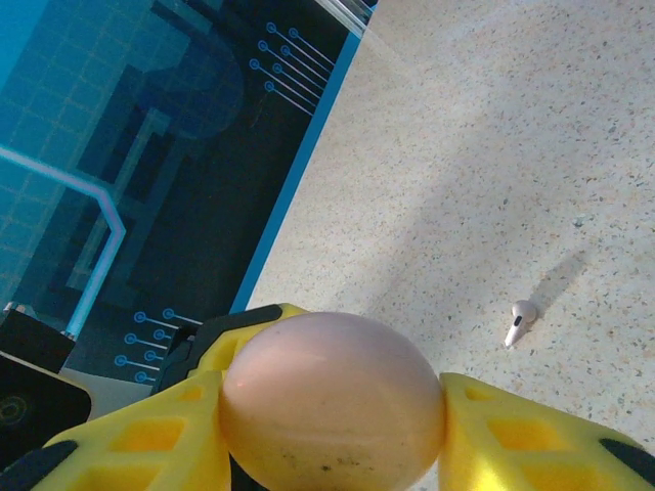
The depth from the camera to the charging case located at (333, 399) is 7.6 centimetres.
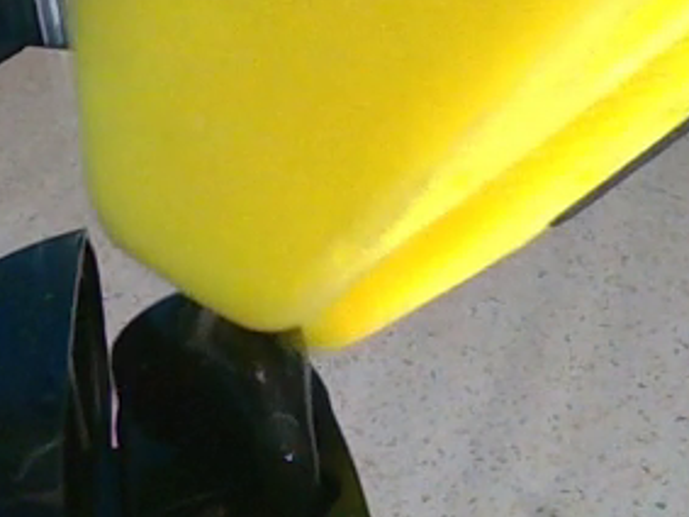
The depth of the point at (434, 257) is 8.2 centimetres.
